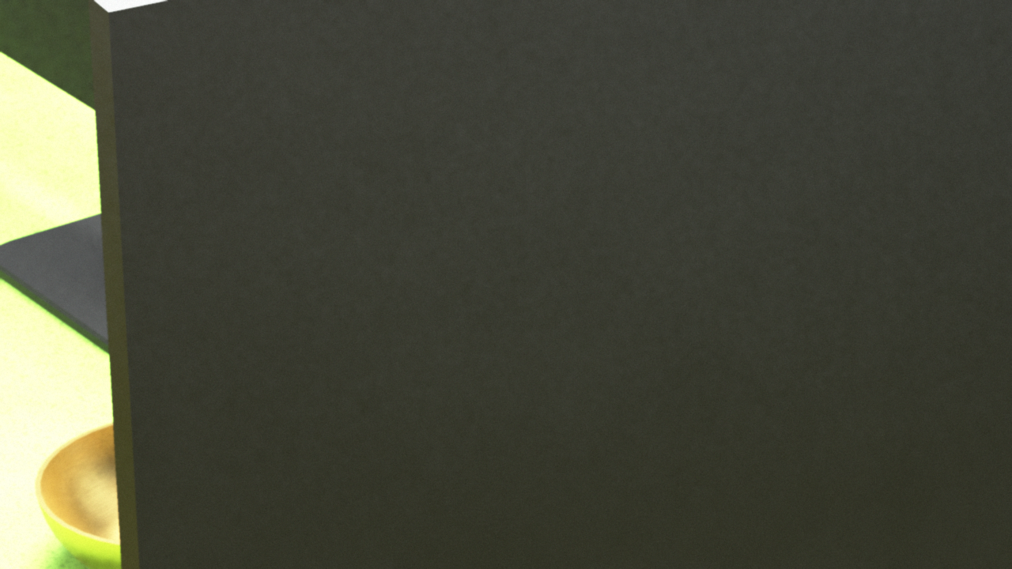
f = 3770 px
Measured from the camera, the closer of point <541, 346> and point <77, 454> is point <541, 346>.
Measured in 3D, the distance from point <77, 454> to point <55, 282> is 1.0 feet.
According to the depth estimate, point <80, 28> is 7.9 feet from the camera.
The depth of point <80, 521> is 6.9 feet.
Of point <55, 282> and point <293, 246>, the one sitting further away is point <55, 282>.
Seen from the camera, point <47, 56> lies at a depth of 8.1 feet.
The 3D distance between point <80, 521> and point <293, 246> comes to 2.0 feet.
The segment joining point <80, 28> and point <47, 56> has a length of 0.2 feet.
